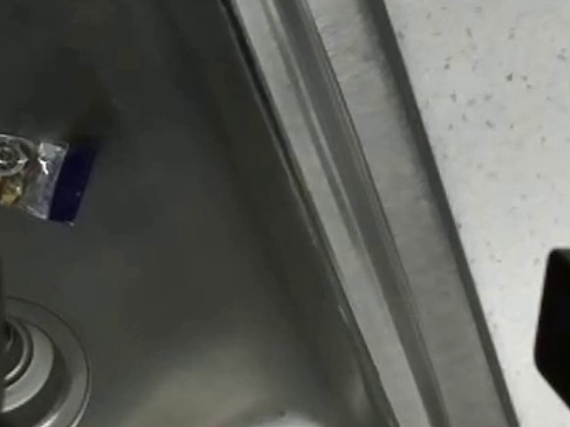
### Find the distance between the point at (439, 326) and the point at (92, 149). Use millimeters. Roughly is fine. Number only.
179

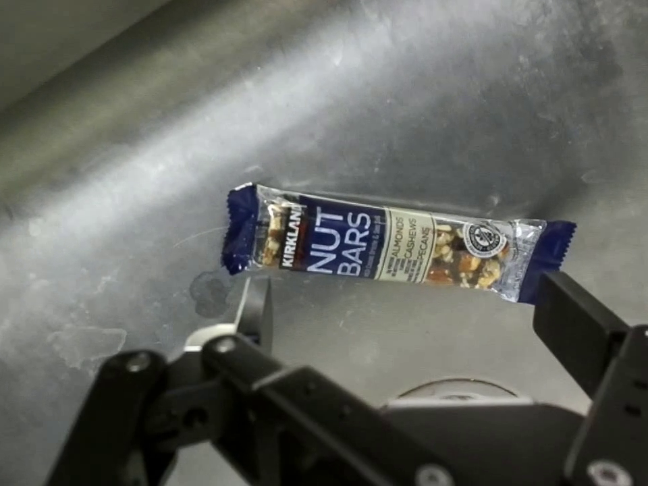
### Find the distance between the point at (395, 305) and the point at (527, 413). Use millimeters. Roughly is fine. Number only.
162

